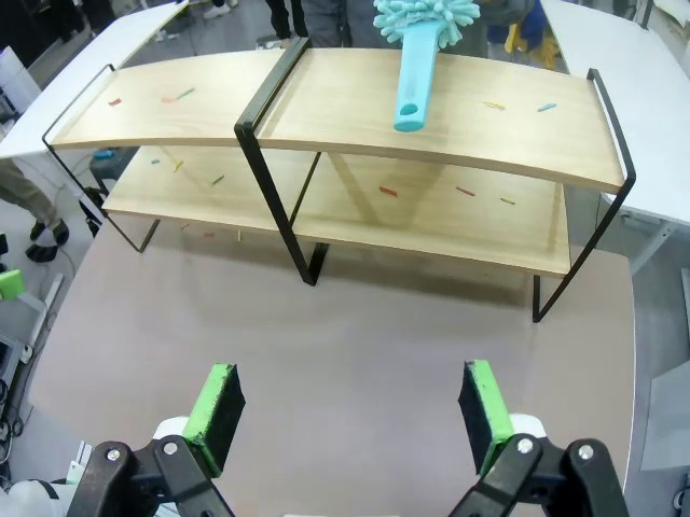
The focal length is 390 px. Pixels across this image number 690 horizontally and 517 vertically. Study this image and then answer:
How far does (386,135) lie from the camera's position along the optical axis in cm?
37.4

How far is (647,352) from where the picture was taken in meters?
1.332

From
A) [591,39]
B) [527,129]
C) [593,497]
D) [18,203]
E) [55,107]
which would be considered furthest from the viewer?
[18,203]

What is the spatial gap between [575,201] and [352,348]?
1.715 meters

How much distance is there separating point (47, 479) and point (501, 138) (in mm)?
2162

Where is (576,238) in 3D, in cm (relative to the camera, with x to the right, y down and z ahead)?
(112.7, -13.1, 167.3)

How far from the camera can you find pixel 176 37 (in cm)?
296.5

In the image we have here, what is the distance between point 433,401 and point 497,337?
0.148 metres

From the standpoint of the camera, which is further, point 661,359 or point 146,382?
point 661,359

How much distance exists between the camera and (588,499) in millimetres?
63

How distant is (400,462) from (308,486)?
14.3 centimetres

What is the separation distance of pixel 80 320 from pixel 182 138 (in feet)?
1.855

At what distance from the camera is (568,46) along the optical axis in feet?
3.271

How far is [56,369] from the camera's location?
0.667 metres

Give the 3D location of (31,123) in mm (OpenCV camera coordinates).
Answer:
(-1431, -648, 1274)

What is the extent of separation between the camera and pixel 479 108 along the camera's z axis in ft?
1.258

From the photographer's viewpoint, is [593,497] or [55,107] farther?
[55,107]

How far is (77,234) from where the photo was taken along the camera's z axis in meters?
1.940

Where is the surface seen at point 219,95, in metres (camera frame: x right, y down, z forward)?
(-0.165, -0.222, 0.457)

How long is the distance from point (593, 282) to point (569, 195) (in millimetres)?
1447

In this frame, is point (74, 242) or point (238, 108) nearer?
point (238, 108)

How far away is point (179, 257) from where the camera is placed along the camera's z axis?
2.493ft

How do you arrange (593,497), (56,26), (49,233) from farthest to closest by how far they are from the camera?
(56,26)
(49,233)
(593,497)
